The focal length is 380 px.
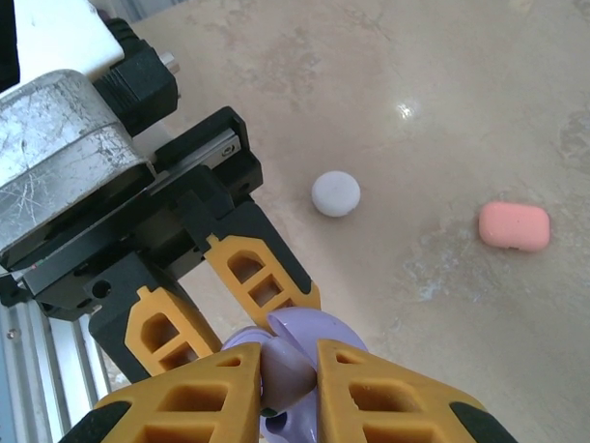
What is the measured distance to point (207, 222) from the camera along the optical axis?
0.129 metres

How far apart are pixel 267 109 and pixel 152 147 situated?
35.3cm

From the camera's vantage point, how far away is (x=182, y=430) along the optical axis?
0.059 meters

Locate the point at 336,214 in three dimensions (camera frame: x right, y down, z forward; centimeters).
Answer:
(4.2, -0.7, 38.6)

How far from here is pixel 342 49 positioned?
1.631ft

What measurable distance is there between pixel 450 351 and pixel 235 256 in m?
0.277

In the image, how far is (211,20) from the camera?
21.55 inches

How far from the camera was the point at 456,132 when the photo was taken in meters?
0.427

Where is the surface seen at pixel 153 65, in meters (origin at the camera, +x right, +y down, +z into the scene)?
(-0.031, -0.034, 0.081)

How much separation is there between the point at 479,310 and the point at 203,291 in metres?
0.262

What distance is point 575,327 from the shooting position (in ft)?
1.092

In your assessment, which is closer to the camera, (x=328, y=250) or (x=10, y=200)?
(x=10, y=200)

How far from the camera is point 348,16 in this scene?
0.522m

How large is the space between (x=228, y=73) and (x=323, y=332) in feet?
1.517

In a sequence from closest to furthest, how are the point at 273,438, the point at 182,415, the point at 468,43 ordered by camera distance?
the point at 182,415
the point at 273,438
the point at 468,43

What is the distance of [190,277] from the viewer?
38.7 centimetres

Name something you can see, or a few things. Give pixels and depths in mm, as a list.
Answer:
- round white case (336, 193): 388 mm

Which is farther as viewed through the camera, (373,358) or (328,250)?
(328,250)
